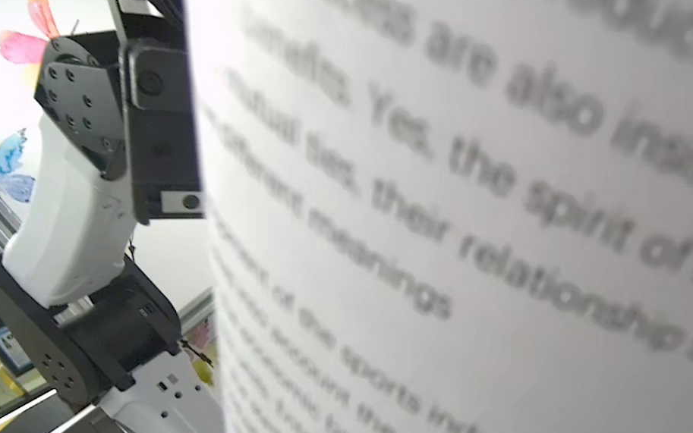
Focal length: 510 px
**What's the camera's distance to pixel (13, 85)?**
roughly 88.3 cm

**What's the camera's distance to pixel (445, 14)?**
roughly 4.6 cm

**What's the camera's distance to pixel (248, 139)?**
roughly 6.5 cm

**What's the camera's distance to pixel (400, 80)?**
roughly 5.0 cm

